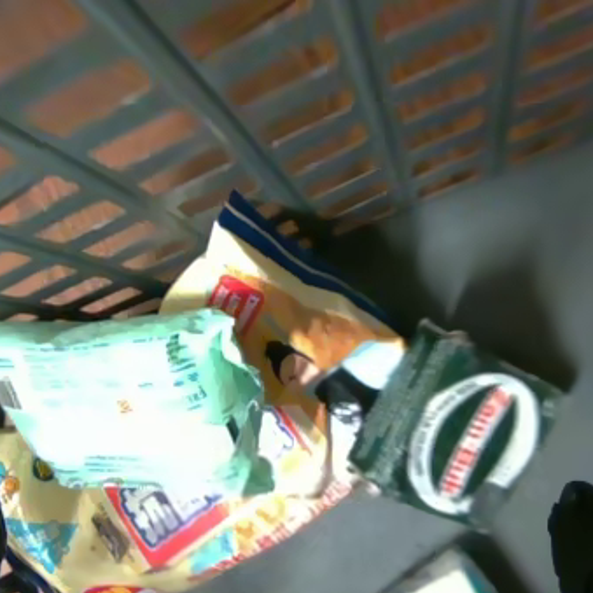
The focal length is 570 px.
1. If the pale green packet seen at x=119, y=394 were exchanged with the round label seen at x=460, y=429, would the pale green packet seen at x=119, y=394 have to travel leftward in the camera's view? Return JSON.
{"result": "no"}
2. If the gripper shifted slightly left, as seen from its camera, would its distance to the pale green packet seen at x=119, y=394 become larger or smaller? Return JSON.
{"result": "smaller"}
